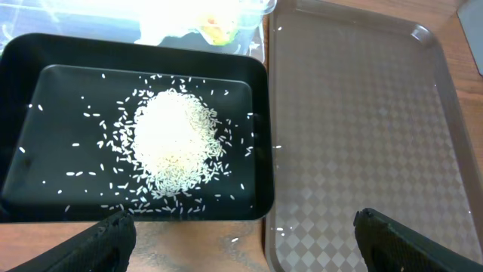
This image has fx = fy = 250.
> Please tell me if, in the camera image, the end effector must shift up or down to be aimed at the black tray at (64, 74).
Camera frame says up.
> What forward distance along the gripper's pointing direction separates the fingertips from the black tray at (64, 74)?
8 in forward.
> If the gripper were to line up with the black tray at (64, 74), would it shift left or right?
left
